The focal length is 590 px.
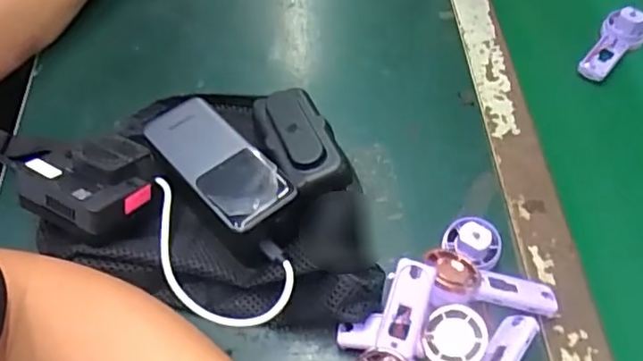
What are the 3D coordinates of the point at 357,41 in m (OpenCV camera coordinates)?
(0.034, -0.131, 0.552)

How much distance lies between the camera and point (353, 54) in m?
0.541

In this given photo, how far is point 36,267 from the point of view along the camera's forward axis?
0.342 m

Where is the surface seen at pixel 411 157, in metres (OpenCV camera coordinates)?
(0.073, -0.019, 0.476)

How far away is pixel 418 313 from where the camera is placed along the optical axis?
14.00 inches

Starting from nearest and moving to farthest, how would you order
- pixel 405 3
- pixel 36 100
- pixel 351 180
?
pixel 351 180, pixel 36 100, pixel 405 3

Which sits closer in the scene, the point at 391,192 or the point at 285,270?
the point at 285,270

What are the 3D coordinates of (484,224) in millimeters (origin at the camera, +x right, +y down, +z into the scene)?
(115, 31, 412)

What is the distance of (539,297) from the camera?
1.290 feet

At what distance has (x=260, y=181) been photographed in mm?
395

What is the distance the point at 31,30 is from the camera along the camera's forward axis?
0.527 m

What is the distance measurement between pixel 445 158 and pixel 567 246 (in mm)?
114

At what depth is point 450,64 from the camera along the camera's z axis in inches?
20.85

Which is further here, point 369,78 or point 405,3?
point 405,3

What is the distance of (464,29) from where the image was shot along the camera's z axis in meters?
0.564

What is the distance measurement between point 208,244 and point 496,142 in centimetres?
25.2

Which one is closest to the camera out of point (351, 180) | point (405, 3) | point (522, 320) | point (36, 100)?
point (522, 320)

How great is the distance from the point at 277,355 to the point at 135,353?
110 millimetres

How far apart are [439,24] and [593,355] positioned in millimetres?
325

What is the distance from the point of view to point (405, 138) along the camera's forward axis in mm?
484

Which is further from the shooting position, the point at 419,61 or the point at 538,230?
the point at 419,61

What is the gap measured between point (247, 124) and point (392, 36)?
0.556ft

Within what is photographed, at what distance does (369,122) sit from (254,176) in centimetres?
13.4
